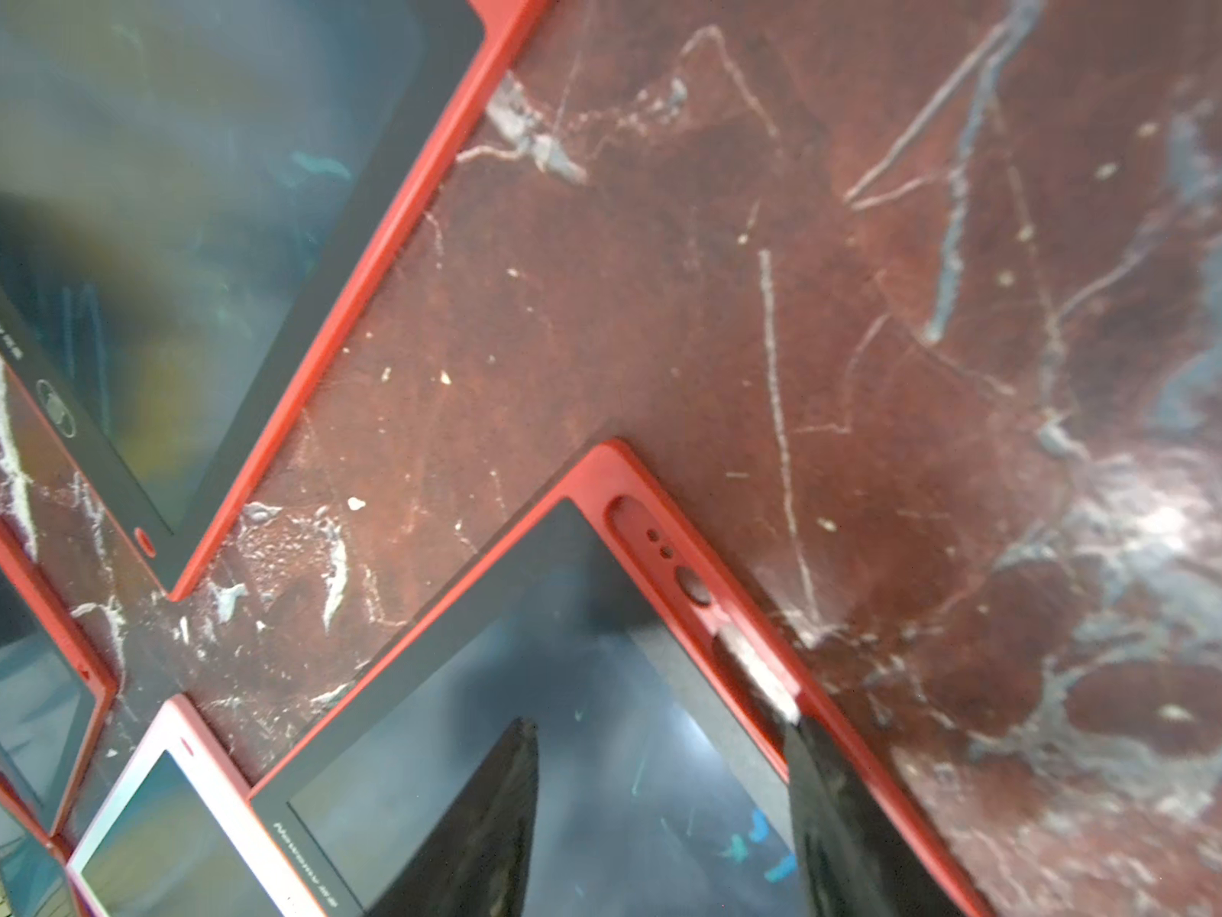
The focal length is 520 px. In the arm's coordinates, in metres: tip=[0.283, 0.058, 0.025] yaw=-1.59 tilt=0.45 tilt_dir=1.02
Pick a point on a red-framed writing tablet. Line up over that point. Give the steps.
Red-framed writing tablet: pixel (575, 715)
Going straight down, the gripper lands at: (686, 701)
Offset right in the image ≈ -0.028 m
Offset up in the image ≈ -0.013 m
Image right, in the arm's axes = (cos(yaw), sin(yaw)) = (cos(-1.59), sin(-1.59)) = (-0.019, -1.000)
Image up, in the arm's axes = (-sin(yaw), cos(yaw)) = (1.000, -0.019)
Move = offset right · image right + offset up · image up = -0.028 · (-0.019, -1.000) + (-0.013) · (1.000, -0.019) = (-0.012, 0.028) m
New position = tip + move = (0.283, 0.058) + (-0.012, 0.028) = (0.271, 0.086) m
Length of the move = √((-0.012)² + 0.028²) = 0.030 m
Lined up before moving (within 0.02 m)? 0.030 ≥ 0.02, so no
